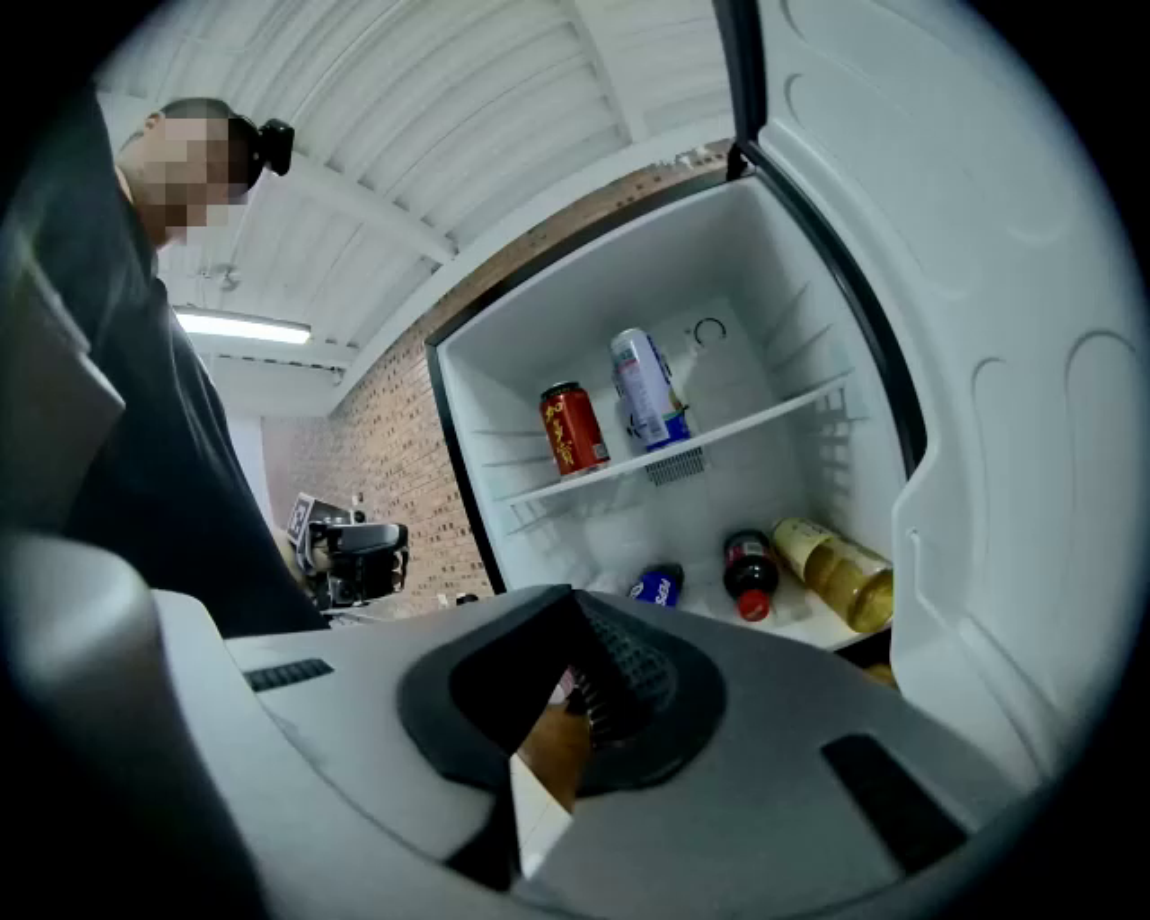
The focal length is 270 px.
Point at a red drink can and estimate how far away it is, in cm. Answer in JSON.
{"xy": [572, 426], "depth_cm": 36.4}
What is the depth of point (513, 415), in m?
0.401
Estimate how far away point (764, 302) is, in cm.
30.1
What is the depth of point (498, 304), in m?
0.276
